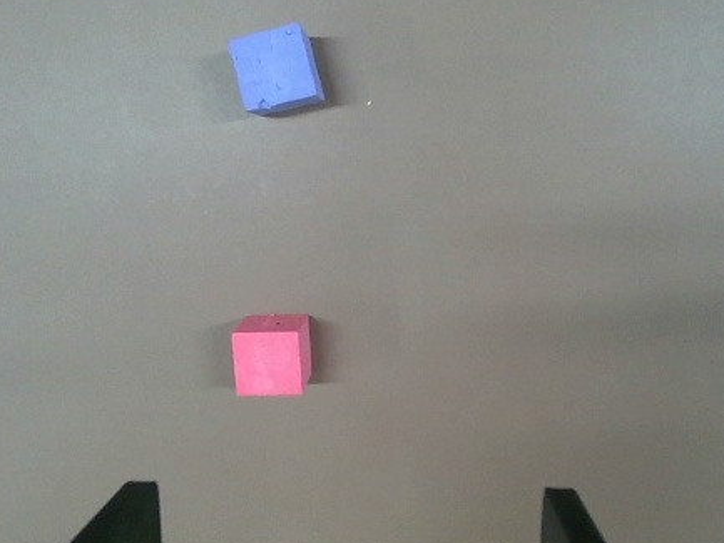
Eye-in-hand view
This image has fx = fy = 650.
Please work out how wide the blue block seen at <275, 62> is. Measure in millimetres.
66
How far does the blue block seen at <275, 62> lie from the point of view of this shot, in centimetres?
52.9
